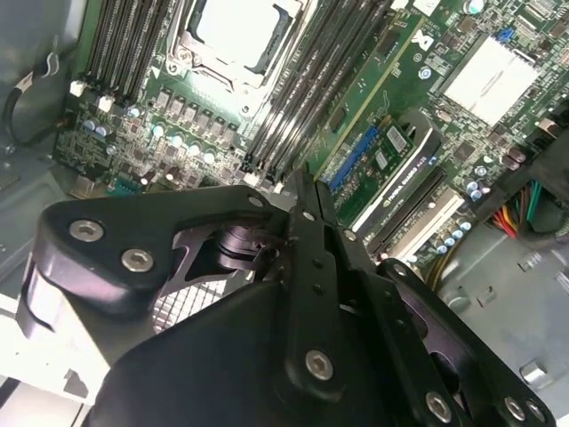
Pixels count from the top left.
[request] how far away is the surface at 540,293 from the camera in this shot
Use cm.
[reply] 21.8 cm
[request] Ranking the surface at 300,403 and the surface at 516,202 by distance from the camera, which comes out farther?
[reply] the surface at 516,202
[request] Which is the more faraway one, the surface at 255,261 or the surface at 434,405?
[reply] the surface at 255,261
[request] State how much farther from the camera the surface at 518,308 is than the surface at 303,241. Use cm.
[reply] 11.7 cm
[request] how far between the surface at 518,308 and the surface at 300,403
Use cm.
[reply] 22.5 cm
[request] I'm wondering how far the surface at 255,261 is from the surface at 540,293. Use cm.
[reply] 20.1 cm
